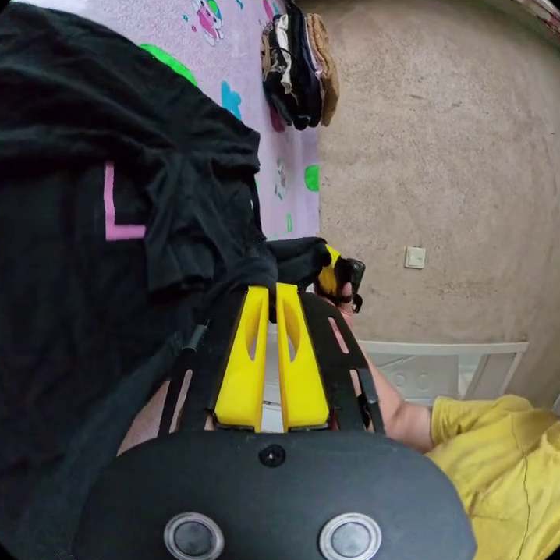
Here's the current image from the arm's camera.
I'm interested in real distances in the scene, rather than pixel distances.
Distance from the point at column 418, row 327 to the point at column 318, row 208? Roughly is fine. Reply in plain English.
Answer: Somewhere around 85cm.
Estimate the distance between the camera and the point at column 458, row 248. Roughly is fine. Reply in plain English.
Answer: Approximately 89cm.
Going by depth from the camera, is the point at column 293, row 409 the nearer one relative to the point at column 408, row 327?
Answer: Yes
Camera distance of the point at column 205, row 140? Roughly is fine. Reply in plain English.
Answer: It's about 27cm away.
